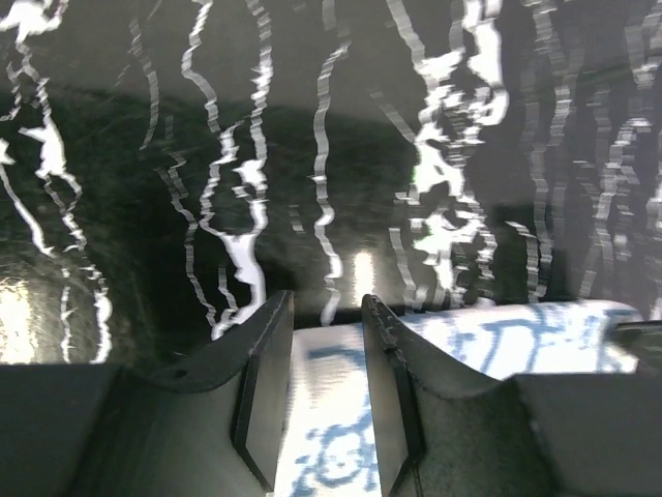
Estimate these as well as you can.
[INFO] point (43, 172) depth: 5.0 in
[INFO] point (363, 249) depth estimate: 7.2 in
[INFO] Euclidean point (314, 165)–point (184, 150): 2.0 in
[INFO] depth at point (494, 180): 8.5 in
[INFO] distance from point (363, 249) to point (474, 116): 3.6 in
[INFO] farther object (point (184, 150) | point (314, 165)): point (314, 165)
